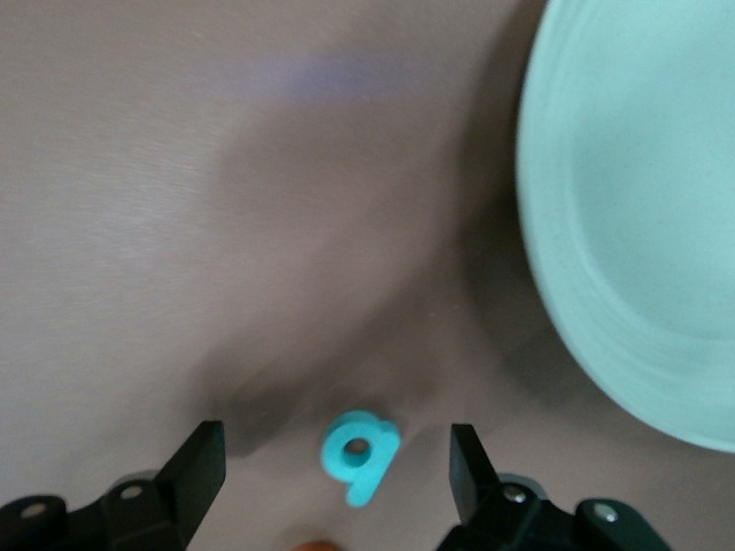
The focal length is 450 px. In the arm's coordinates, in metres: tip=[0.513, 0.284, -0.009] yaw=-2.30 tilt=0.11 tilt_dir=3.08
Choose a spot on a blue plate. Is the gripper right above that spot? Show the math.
Blue plate: pixel (626, 132)
Where the gripper would land: (341, 438)
Offset right in the image ≈ 0.093 m
Offset up in the image ≈ 0.107 m
Image right, in the arm's axes = (cos(yaw), sin(yaw)) = (cos(-2.30), sin(-2.30)) = (-0.666, -0.746)
Image up, in the arm's axes = (-sin(yaw), cos(yaw)) = (0.746, -0.666)
Move = offset right × image right + offset up × image up = 0.093 × (-0.666, -0.746) + 0.107 × (0.746, -0.666) = (0.018, -0.141) m
Target = tip + move = (0.513, 0.284) + (0.018, -0.141) = (0.531, 0.143) m
Distance to move = √(0.018² + (-0.141)²) = 0.142 m
Lined up (within 0.02 m)? 0.142 ≥ 0.02, so no
